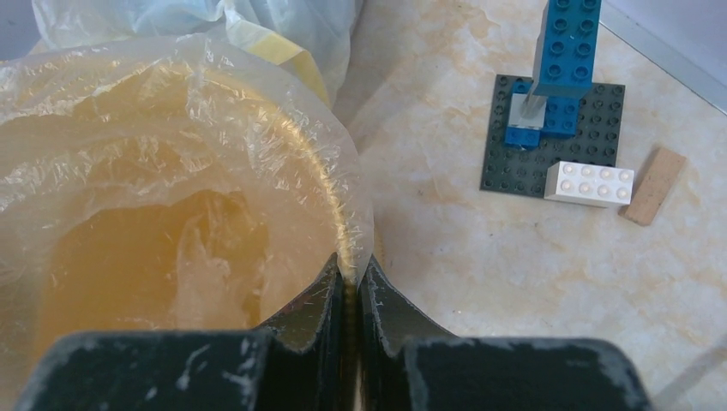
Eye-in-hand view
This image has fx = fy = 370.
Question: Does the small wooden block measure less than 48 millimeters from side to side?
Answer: Yes

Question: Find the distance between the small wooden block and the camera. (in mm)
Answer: 359

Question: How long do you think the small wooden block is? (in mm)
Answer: 79

